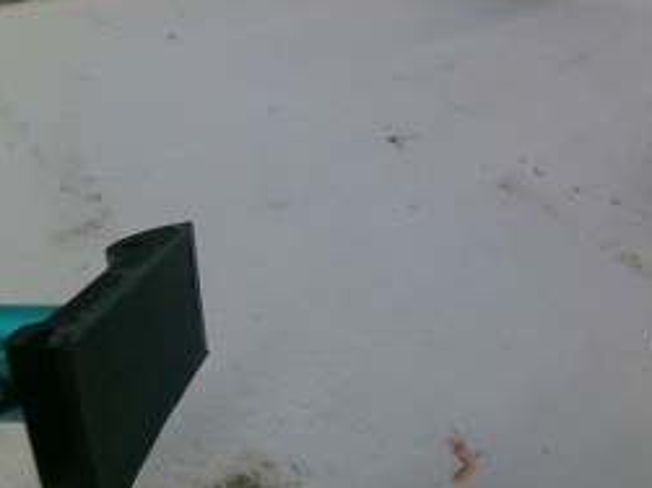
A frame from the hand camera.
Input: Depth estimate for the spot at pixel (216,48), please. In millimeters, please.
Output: Roughly 307 mm.
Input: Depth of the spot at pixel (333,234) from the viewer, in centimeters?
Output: Roughly 19.0 cm.
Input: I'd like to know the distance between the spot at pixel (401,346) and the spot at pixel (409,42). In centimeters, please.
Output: Roughly 21.1 cm.
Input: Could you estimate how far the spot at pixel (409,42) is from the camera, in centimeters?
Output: Roughly 31.0 cm.
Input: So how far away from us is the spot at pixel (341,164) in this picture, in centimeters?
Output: Roughly 22.1 cm.
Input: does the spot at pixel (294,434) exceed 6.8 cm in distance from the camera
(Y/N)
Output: Y.
